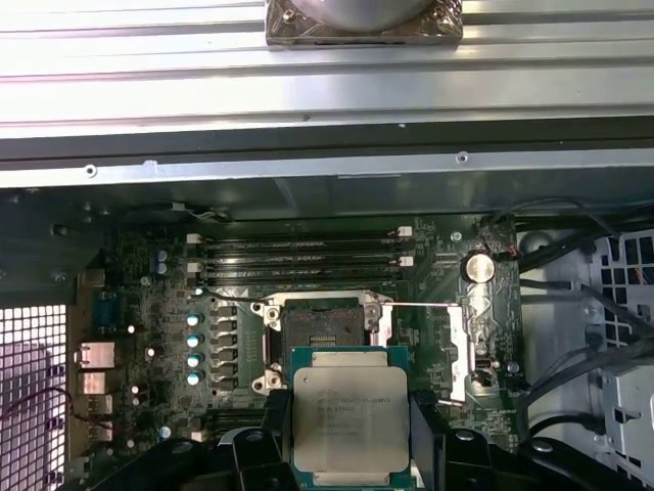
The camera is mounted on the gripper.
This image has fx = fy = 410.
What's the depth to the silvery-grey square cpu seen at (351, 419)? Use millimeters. 150 mm.
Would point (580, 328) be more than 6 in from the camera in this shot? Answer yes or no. Yes.
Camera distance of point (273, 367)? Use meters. 0.288 m.
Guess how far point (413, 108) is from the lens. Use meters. 0.325 m.
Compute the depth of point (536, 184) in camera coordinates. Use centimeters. 21.3 cm.
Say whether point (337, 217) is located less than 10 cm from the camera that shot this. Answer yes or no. No.
